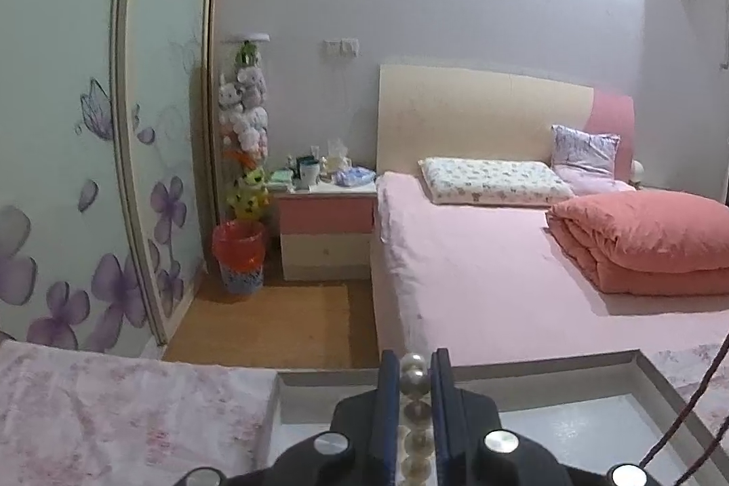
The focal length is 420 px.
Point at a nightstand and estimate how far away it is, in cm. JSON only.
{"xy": [327, 221], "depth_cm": 185.7}
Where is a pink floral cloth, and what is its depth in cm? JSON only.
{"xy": [90, 453], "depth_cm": 22.4}
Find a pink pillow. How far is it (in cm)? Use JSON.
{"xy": [584, 181], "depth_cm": 196.6}
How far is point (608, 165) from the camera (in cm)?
207.4
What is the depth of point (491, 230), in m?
1.522
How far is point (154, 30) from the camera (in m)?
1.163
